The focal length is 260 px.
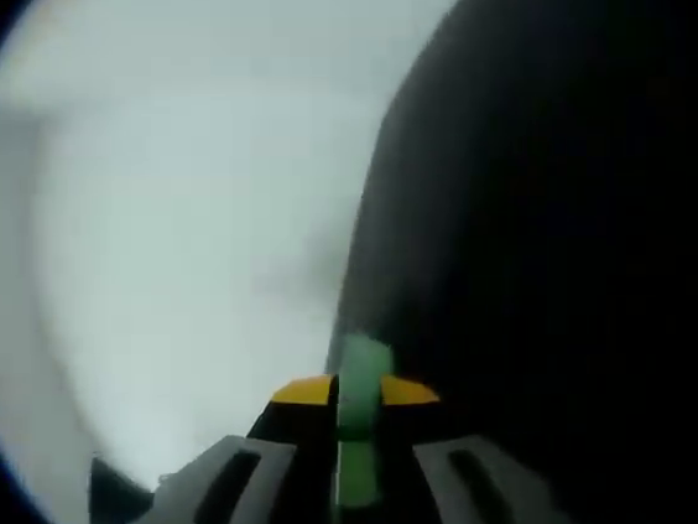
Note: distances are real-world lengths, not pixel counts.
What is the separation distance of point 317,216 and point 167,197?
445mm

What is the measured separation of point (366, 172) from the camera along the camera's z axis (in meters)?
0.628

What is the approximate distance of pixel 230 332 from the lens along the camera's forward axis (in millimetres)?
692

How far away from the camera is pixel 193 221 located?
0.618 m

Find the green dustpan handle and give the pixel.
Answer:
(363, 423)

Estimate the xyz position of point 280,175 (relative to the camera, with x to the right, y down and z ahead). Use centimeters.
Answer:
(-17.3, -21.7, 61.4)

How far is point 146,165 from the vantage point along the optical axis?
0.567 meters

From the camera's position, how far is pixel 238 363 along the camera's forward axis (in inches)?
28.14

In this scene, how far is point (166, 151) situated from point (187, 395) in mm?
830

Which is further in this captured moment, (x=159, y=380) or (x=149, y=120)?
(x=159, y=380)

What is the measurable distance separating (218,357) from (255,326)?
18.6cm

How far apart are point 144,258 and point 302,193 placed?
542 millimetres

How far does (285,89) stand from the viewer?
0.500m

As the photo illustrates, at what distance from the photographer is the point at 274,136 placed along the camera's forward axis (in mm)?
590

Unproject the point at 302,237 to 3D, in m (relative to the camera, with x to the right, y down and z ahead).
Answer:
(-0.117, -0.062, 0.651)

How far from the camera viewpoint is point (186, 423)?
0.765 meters
